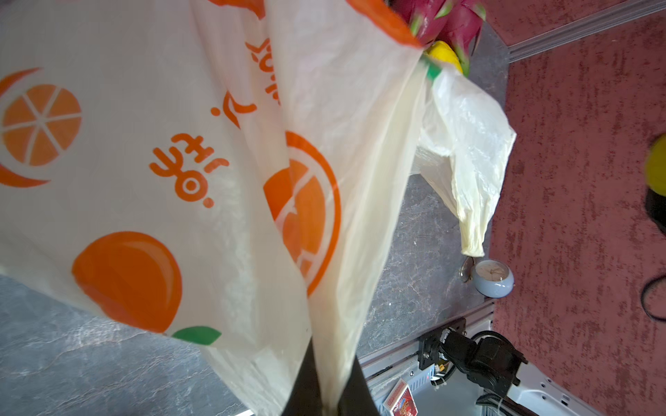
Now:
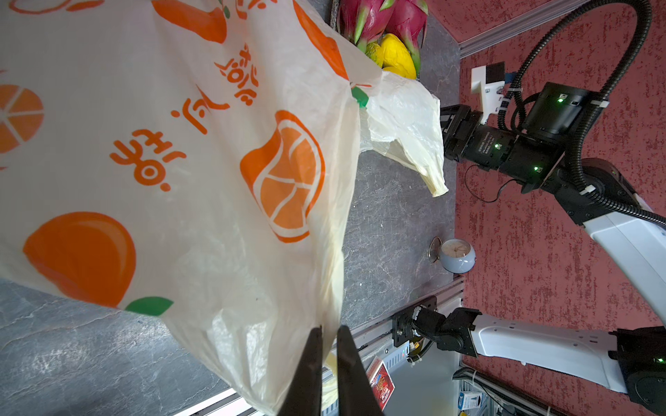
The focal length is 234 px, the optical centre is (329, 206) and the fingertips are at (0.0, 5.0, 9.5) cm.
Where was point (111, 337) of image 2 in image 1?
[151, 351]
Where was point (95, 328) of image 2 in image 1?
[137, 343]
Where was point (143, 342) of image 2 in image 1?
[180, 357]
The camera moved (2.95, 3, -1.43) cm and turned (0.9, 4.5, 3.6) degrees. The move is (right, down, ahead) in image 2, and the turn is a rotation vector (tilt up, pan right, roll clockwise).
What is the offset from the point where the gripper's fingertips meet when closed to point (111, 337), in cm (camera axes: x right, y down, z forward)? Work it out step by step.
Match in image 1: (151, 351)
Lens distortion: small
With the camera's turn undone = (151, 351) rotated by (-0.9, -4.5, -3.6) degrees = (129, 378)
Shift in y = 378 − 337 = 41 px
Pixels from centre = 378 − 206 = 172 px
Depth = (focal length × move down − pixels from centre × move ahead) ÷ shift = (234 × 3 − 172 × (-1.43)) ÷ 41 = (702 − (-245.96)) ÷ 41 = 947.96 ÷ 41 = 23.1 cm
Right of the camera ≈ -21.7 cm
Down from the camera ≈ 12.2 cm
Offset = (right, down, depth) − fingertips = (-21.7, 12.2, 23.1) − (0.0, 5.0, 9.5) = (-21.7, 7.2, 13.6) cm
If I closed now, would that point be between the fingertips? no
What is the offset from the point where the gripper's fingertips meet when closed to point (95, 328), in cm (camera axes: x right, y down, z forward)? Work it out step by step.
Match in image 1: (137, 343)
Lens distortion: small
With the camera's turn undone = (137, 343) rotated by (-0.9, -4.5, -3.6) degrees = (112, 371)
Shift in y = 371 − 328 = 43 px
Pixels from centre = 371 − 206 = 165 px
Depth = (focal length × move down − pixels from centre × move ahead) ÷ shift = (234 × 3 − 165 × (-1.43)) ÷ 43 = (702 − (-235.95)) ÷ 43 = 937.95 ÷ 43 = 21.8 cm
Right of the camera ≈ -22.0 cm
Down from the camera ≈ 10.8 cm
Offset = (right, down, depth) − fingertips = (-22.0, 10.8, 21.8) − (0.0, 5.0, 9.5) = (-22.0, 5.8, 12.3) cm
If I closed now, would that point be between the fingertips? no
